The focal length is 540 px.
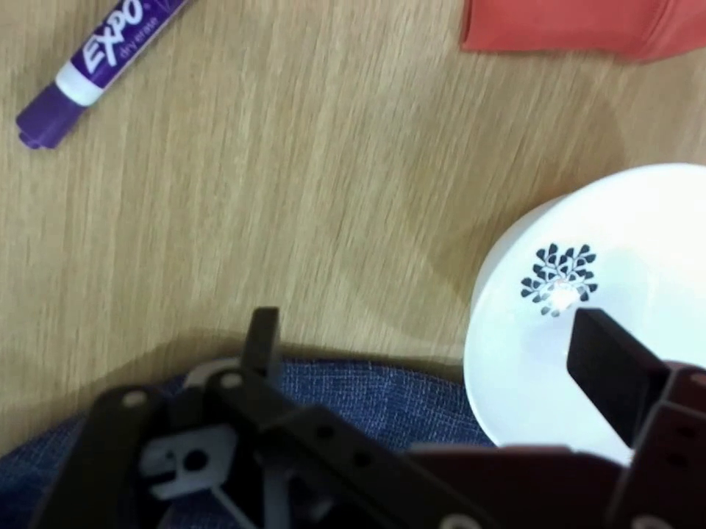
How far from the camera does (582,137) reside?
0.887 feet

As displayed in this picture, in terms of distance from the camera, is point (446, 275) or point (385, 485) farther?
point (446, 275)

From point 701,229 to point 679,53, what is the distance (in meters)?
0.082

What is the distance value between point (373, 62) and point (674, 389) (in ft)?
0.583

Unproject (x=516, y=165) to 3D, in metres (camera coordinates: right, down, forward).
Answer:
(0.080, -0.048, 0.270)

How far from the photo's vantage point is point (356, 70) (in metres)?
0.239

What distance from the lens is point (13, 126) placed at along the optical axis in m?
0.225

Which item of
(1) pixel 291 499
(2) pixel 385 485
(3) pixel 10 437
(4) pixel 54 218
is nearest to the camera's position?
(2) pixel 385 485

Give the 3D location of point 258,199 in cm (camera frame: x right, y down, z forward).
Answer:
(-4.5, -3.1, 25.4)

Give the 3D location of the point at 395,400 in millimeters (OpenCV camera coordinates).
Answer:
(23, 75, 300)

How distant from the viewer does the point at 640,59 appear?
26.1cm

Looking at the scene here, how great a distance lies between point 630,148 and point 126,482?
276mm

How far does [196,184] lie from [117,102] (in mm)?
48

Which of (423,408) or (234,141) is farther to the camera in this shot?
(423,408)

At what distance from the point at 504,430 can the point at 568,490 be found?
19.1cm

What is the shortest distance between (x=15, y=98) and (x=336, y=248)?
0.512 feet

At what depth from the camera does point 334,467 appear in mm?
82

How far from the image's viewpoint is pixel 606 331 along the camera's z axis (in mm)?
145

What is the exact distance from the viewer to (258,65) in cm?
23.2

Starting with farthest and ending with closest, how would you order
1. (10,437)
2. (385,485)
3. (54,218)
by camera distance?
(10,437) > (54,218) > (385,485)

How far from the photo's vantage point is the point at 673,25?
0.239 metres

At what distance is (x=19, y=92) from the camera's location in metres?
0.220
